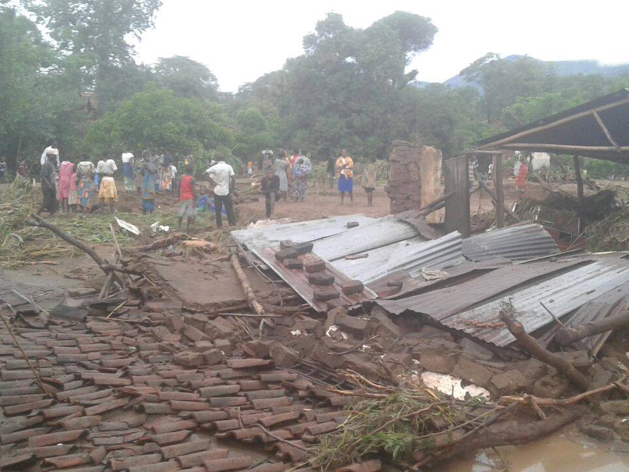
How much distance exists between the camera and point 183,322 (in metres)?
7.02

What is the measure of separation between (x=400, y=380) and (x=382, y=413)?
1096mm

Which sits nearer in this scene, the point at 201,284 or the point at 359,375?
the point at 359,375

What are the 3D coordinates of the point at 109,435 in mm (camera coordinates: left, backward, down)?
(1548, -4694, 1511)

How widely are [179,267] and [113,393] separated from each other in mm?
3490

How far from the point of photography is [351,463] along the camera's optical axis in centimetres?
421

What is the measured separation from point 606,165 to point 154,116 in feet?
63.1

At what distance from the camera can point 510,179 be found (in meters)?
24.5

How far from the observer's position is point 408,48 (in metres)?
37.7

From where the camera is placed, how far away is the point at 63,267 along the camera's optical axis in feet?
35.7

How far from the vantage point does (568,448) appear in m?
4.78

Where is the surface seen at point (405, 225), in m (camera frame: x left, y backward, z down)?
(-1.54, -10.30, -0.18)

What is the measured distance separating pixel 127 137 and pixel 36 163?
5.34 m

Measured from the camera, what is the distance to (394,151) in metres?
13.8

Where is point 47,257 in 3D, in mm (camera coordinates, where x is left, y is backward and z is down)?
(4884, -11404, 402)

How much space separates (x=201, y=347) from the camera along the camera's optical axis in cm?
626

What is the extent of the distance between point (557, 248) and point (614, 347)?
10.7 ft

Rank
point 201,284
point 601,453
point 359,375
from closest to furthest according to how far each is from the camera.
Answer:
point 601,453, point 359,375, point 201,284

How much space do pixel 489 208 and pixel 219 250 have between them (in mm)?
9654

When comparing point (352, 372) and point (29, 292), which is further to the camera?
point (29, 292)

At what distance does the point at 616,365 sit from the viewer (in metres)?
5.76

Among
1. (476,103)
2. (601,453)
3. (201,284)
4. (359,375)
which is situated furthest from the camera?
(476,103)
